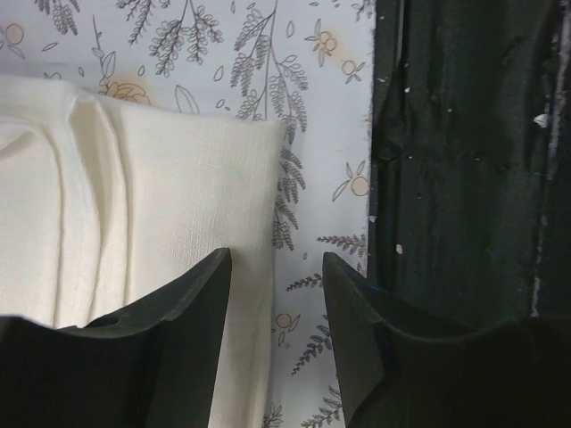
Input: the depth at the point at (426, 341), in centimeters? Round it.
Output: 5 cm.
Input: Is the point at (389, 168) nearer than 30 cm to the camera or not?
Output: Yep.
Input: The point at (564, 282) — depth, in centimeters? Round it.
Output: 15 cm.
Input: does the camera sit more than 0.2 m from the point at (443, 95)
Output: Nope.
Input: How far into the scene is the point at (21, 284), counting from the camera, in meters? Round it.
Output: 0.17 m.
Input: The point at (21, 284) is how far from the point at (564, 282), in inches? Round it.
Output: 10 in.
